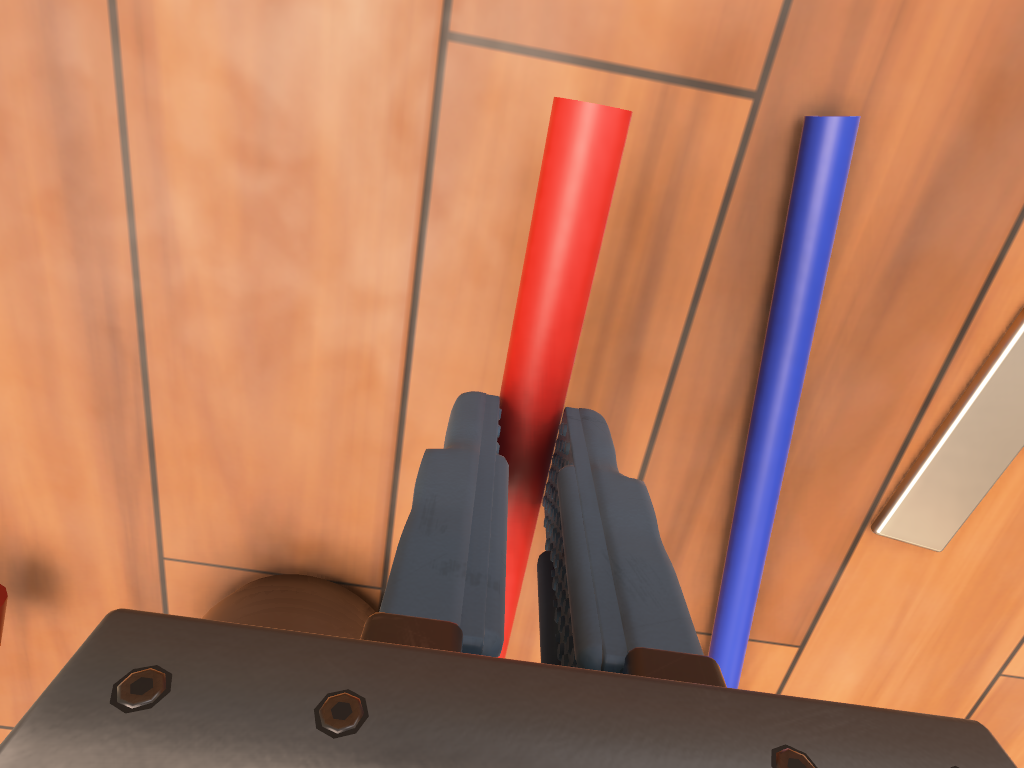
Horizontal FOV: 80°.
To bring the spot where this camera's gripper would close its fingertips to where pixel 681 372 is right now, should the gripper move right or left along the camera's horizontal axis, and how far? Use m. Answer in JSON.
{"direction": "right", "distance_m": 0.055}

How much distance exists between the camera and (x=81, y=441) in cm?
22.3

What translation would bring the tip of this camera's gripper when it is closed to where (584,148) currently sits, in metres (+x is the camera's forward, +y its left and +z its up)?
(-0.036, -0.011, 0.062)

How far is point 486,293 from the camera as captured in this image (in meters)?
0.198

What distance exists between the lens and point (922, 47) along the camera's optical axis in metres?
0.167

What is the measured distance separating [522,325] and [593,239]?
24 millimetres

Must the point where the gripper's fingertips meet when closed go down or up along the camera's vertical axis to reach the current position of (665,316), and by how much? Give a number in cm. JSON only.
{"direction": "up", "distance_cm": 3.9}

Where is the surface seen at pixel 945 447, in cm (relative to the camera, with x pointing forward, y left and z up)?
(21.4, -15.2, -2.2)

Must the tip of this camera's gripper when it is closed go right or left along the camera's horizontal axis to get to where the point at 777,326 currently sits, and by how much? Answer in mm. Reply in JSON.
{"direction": "right", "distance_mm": 80}

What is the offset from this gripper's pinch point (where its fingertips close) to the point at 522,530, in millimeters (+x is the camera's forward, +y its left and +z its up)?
(4, 0, -21)

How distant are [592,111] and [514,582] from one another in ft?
0.384

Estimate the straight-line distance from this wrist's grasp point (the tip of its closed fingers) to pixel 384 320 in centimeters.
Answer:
7.7

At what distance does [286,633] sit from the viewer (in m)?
0.062

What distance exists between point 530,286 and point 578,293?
10 millimetres

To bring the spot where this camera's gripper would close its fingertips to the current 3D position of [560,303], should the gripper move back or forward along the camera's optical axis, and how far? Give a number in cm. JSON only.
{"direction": "back", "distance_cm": 2.3}

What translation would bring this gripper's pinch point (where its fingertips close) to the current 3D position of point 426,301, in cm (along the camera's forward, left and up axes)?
(4.6, 3.1, 4.3)

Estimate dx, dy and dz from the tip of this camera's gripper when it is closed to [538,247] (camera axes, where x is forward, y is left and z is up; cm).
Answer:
(-2.5, -0.3, 4.5)

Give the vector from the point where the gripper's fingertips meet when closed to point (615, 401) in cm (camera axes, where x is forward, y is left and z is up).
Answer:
(6.1, -3.4, 1.0)

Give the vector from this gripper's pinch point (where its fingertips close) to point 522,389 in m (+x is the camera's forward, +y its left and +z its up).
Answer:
(-0.013, 0.000, 0.015)

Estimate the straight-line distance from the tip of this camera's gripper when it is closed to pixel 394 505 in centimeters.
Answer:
9.8
